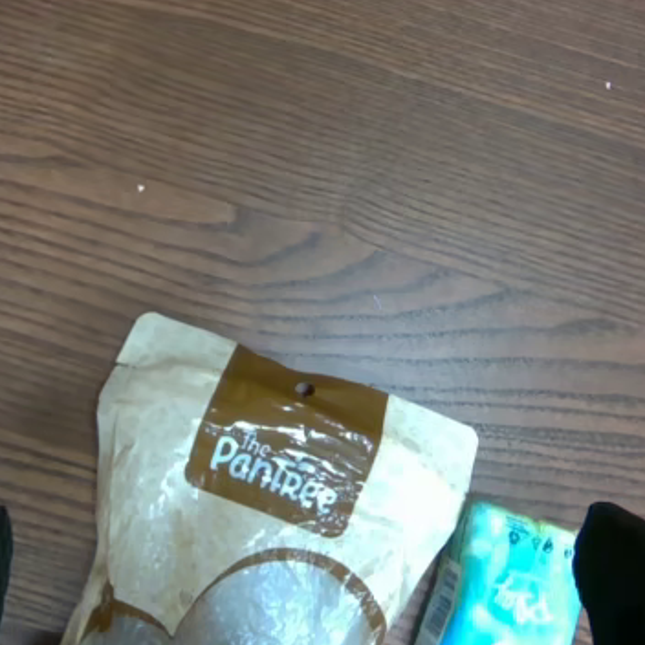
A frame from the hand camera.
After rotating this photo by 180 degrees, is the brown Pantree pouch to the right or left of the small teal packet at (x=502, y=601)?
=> right
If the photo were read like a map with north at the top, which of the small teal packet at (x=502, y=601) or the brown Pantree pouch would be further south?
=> the small teal packet
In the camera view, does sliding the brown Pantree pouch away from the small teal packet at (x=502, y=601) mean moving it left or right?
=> left
